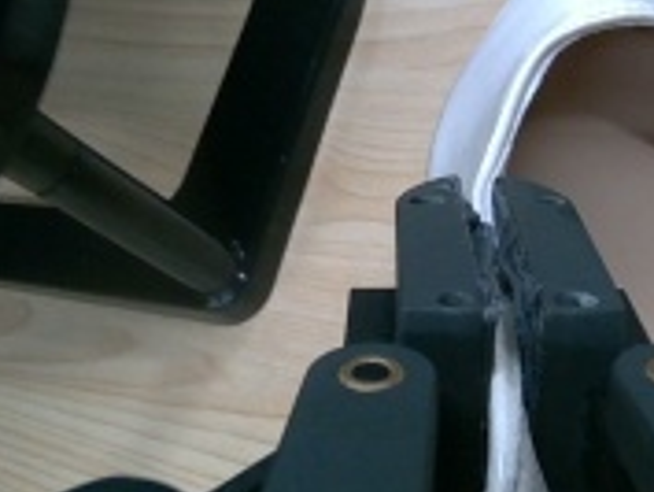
Straight-line distance, the point at column 260, row 9 to the point at column 533, row 482 in m? Leave out the unit.
0.226
Which has the larger depth value, the point at column 68, row 223 or the point at column 533, row 482?
point at column 68, row 223
Quick one: depth of the point at column 286, row 190 in m? Leave out the unit.
0.246
